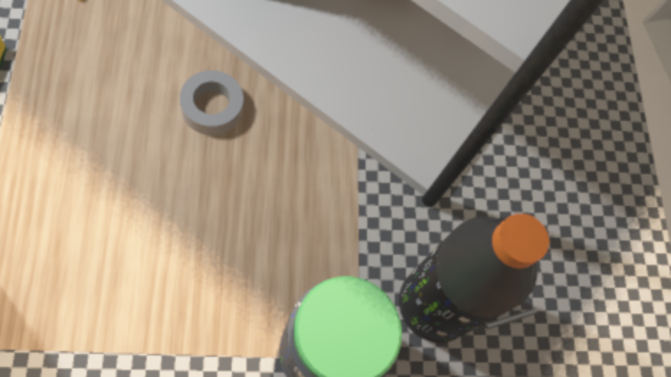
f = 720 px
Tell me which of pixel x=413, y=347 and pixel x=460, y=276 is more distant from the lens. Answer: pixel x=413, y=347
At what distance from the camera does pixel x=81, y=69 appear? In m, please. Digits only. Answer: 0.632
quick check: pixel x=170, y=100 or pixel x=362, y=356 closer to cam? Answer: pixel x=362, y=356
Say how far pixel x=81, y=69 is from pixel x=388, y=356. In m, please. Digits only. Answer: 0.370
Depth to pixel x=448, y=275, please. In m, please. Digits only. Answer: 0.474
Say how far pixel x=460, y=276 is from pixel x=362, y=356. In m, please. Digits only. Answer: 0.082
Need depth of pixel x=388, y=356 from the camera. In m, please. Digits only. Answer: 0.478
